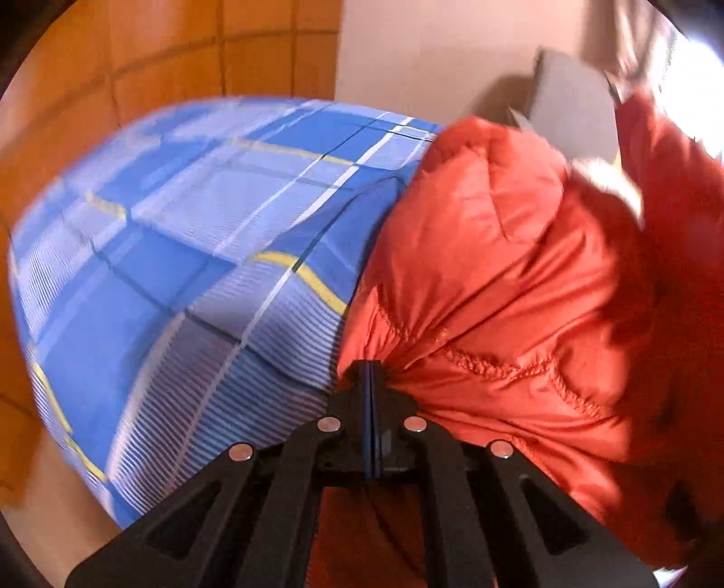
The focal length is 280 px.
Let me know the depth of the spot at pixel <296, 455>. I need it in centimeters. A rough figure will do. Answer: Close to 7 centimeters.
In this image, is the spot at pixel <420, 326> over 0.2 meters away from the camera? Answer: No.
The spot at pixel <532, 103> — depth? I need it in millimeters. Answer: Somewhere near 594 millimeters.
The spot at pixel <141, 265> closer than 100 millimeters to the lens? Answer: No.
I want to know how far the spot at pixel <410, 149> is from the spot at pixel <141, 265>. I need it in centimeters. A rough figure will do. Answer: Looks like 29 centimeters.
